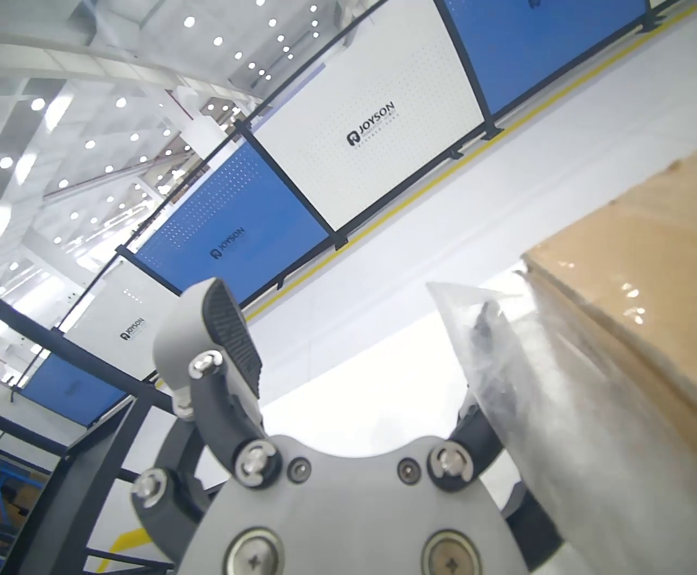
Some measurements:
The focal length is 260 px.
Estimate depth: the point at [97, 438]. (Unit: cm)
43.3cm

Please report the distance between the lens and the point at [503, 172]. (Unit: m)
1.593m

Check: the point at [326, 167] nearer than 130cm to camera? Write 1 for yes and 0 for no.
0

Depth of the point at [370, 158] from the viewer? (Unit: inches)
79.2in

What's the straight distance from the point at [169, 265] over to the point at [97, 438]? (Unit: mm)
2242mm

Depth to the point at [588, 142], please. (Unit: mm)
1300mm

